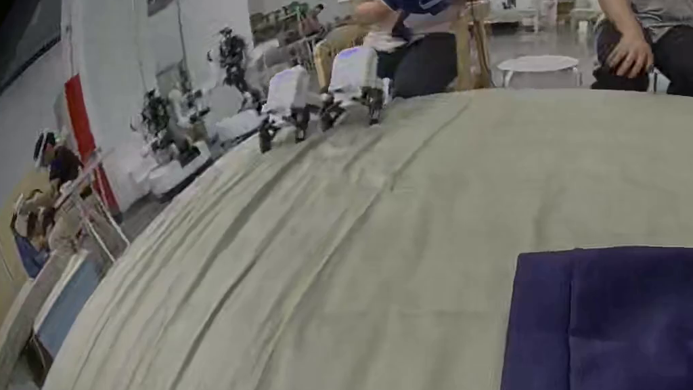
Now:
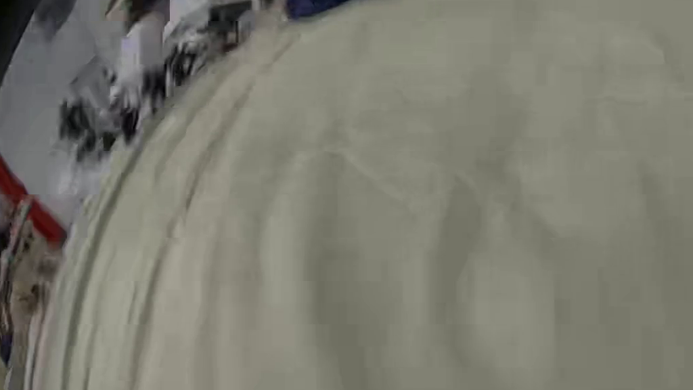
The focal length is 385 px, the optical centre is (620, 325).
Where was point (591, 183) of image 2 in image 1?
[594, 216]
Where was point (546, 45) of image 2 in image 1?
[583, 175]
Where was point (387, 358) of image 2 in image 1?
[524, 245]
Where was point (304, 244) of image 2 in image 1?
[489, 218]
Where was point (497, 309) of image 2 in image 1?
[561, 239]
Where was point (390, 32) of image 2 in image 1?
[513, 156]
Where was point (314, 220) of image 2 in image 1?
[492, 213]
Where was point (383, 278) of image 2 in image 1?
[523, 229]
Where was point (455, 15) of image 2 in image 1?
[544, 155]
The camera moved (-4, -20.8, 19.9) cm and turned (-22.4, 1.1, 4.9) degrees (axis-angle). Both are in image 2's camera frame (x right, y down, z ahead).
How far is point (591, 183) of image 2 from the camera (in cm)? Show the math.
Same point in image 1: (594, 216)
Lens distortion: small
Corrected for the turn = (594, 216) rotated by (22.4, -1.1, -4.9) degrees = (561, 26)
Shift in y = 26 - 183 = -157 px
Pixels from centre = 26 - 325 = -299 px
Depth = (focal length * move down - pixels from centre * move ahead) / shift = (385 * (-20.8) - (-299) * 19.9) / (-157) = (-8008 - (-5950.1)) / (-157) = -2057.9 / (-157) = 13.1 cm
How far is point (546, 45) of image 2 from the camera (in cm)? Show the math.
Same point in image 1: (583, 175)
Lens distortion: too large to triangulate
Depth by eye: about 15.9 cm
